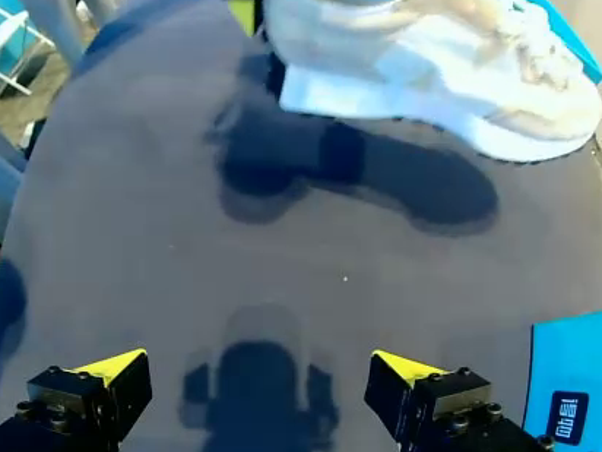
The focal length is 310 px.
which one is more distant point column 146, row 388 or point column 471, row 321
Answer in a sentence.

Of point column 146, row 388 and point column 471, row 321, the more distant from the viewpoint is point column 471, row 321.

If I'm looking through this camera, how far away is the table at column 263, row 376? I need it in cm. A rough figure will do. Answer in a sentence.

From where the picture was taken, the table at column 263, row 376 is about 24 cm away.

Roughly how far is the table at column 263, row 376 from point column 104, row 127 in the actual scene? I need it in cm. A rough figure will do. Answer in a sentence.

The distance separating the table at column 263, row 376 and point column 104, row 127 is roughly 33 cm.

Can you estimate how far point column 291, row 429 is from point column 345, row 22? I need it in cm. A rough figure will do. Answer in a sentence.

The 3D distance between point column 345, row 22 and point column 291, row 429 comes to 31 cm.

Compare the depth of point column 428, row 192 and point column 291, row 429; which is closer to the camera? Answer in a sentence.

Checking point column 428, row 192 against point column 291, row 429, the one with less depth is point column 291, row 429.

